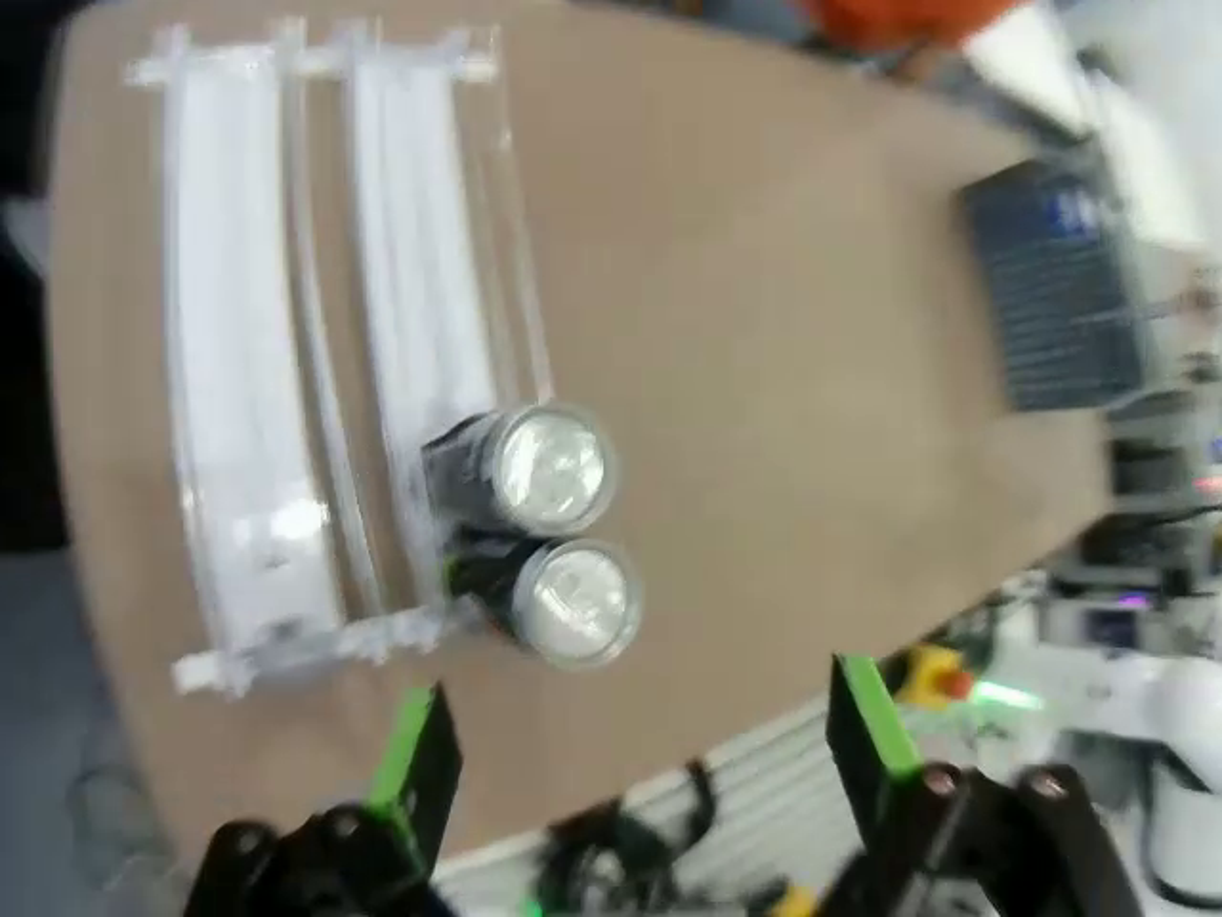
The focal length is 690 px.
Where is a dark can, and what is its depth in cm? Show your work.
Pixel: (531, 469)
Opposite edges: (511, 411), (530, 533)
Size in the image = sqrt((530 - 511)^2 + (533 - 411)^2) = 123 px
True size: about 5.0 cm
Depth = focal length * true size / size in the image = 690 * 5.0 / 123 = 28.0 cm
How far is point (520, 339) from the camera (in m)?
0.429
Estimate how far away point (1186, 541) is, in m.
1.963
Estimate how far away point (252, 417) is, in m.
0.341
